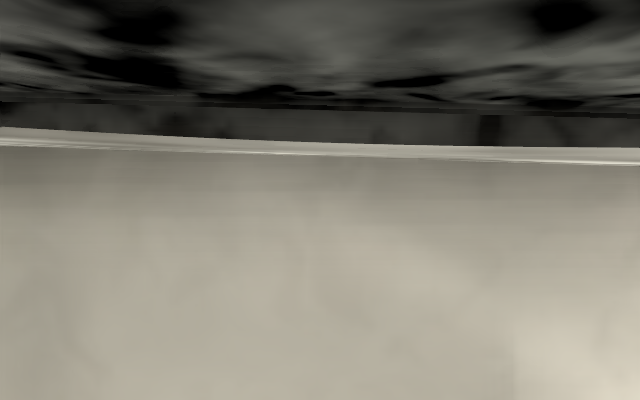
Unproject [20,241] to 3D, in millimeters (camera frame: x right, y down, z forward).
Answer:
(-103, 14, 126)

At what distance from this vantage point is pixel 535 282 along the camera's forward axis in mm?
119

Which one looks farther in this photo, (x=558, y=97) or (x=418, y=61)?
(x=558, y=97)

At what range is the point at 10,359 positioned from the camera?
0.428 ft

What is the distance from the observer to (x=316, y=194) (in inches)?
4.69

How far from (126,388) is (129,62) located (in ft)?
0.373

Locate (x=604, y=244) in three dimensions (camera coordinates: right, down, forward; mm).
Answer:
(91, 14, 117)

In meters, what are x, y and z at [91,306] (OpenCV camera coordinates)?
(-0.079, 0.037, 0.127)

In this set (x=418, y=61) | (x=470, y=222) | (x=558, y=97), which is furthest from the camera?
(x=470, y=222)

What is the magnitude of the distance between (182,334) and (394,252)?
7.8cm

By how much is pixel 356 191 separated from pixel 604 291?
0.086 metres

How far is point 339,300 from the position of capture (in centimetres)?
12.3

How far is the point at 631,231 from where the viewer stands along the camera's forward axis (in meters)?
0.116

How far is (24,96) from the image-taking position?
11.9cm

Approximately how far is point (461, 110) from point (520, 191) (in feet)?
0.105

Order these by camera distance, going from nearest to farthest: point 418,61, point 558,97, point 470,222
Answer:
point 418,61 < point 558,97 < point 470,222

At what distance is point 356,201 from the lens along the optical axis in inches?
4.68

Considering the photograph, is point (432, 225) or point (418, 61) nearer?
point (418, 61)

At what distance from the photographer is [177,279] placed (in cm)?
12.4

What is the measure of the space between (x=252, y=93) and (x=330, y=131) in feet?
0.088

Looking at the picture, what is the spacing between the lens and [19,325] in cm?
12.9

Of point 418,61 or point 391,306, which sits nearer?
point 418,61

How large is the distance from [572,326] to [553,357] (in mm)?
12
